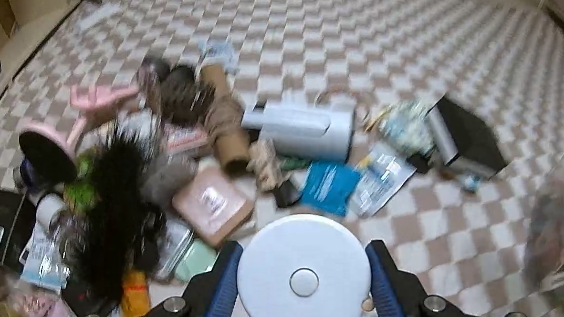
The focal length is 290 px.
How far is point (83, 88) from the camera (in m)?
0.41
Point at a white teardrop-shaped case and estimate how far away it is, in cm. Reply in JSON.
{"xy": [304, 282], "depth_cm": 9.8}
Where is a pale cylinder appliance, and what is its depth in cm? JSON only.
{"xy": [299, 130], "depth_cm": 34.6}
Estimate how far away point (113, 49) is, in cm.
48.0
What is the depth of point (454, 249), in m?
0.32
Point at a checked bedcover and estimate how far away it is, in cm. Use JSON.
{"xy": [400, 37], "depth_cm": 58.6}
